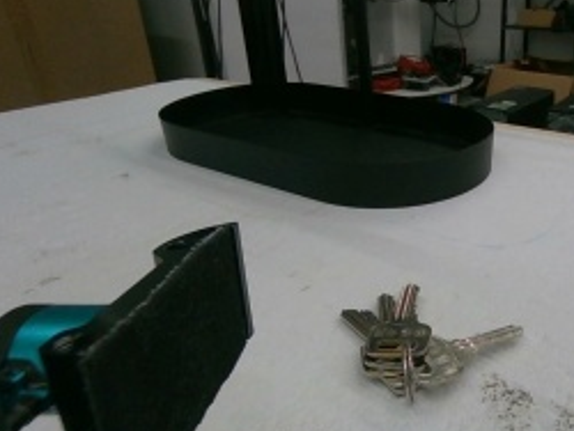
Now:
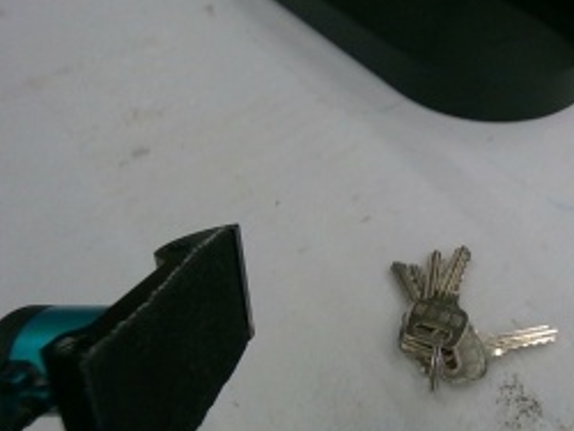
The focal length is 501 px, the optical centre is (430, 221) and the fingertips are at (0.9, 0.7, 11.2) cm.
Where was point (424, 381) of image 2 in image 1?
[399, 401]
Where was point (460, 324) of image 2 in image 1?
[424, 334]
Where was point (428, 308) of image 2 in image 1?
[387, 330]
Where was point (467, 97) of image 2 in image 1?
[384, 184]
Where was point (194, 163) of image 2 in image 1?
[112, 279]
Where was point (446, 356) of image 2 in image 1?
[417, 363]
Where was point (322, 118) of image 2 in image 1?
[248, 227]
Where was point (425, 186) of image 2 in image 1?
[361, 255]
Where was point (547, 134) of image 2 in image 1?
[463, 206]
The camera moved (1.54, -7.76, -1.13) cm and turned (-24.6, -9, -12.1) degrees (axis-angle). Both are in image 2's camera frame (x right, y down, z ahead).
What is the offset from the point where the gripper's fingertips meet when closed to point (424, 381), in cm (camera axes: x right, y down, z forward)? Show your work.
Same point in image 1: (399, 401)
Lens distortion: small
With the camera's turn undone = (399, 401) rotated by (24.6, 9, 12.1) degrees = (465, 178)
Parallax in y = 178 − 381 = -203 px
Pixels from centre = 178 − 221 = -43 px
Depth = (focal length × move down − pixels from centre × move ahead) ÷ parallax = (501 × (-7.76) − (-43) × (-1.13)) ÷ (-203) = (-3887.76 − 48.59) ÷ (-203) = -3936.35 ÷ (-203) = 19.4 cm
Right of the camera = (x − centre x) × depth ÷ focal length = (424 − 430) × 19.4 ÷ 501 = -0.2 cm
Down from the camera = (y − centre y) × depth ÷ focal length = (381 − 221) × 19.4 ÷ 501 = 6.2 cm
From the fingertips = (right, down, depth) − fingertips = (-0.2, 6.2, 19.4) − (0.9, 0.7, 11.2) = (-1.1, 5.5, 8.2) cm
Between the fingers? no
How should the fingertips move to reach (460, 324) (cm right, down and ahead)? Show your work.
Same point in image 1: (424, 334)
Lens distortion: small
With the camera's turn undone = (424, 334) rotated by (24.6, 9, 12.1) degrees = (503, 121)
Parallax in y = 121 − 324 = -203 px
Pixels from centre = 121 − 221 = -100 px
Depth = (focal length × move down − pixels from centre × move ahead) ÷ parallax = (501 × (-7.76) − (-100) × (-1.13)) ÷ (-203) = (-3887.76 − 113) ÷ (-203) = -4000.76 ÷ (-203) = 19.7 cm
Right of the camera = (x − centre x) × depth ÷ focal length = (460 − 430) × 19.7 ÷ 501 = 1.2 cm
Down from the camera = (y − centre y) × depth ÷ focal length = (324 − 221) × 19.7 ÷ 501 = 4.1 cm
From the fingertips = (right, down, depth) − fingertips = (1.2, 4.1, 19.7) − (0.9, 0.7, 11.2) = (0.3, 3.4, 8.5) cm
Between the fingers? no
